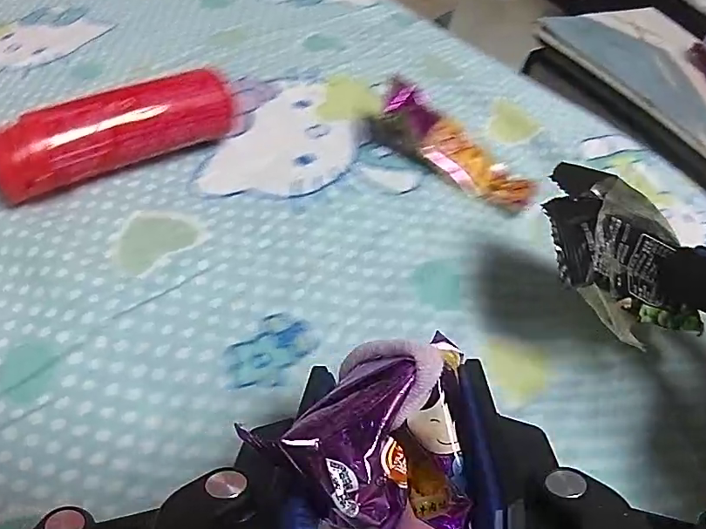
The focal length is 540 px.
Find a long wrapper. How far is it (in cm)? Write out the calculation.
Pixel: (406, 125)
Edge pixels: (385, 102), (519, 210)
Span in pixels = √((519 − 385)² + (210 − 102)²) = 172 px
Physical span ≈ 7.4 cm
Distance from the camera = focal length × physical span / span in pixels = 540 × 7.4 / 172 = 23.2 cm
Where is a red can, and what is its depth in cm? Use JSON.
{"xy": [63, 145], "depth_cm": 15.8}
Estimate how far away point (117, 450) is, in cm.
12.2
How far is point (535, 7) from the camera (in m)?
2.205
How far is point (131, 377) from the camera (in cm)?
13.6
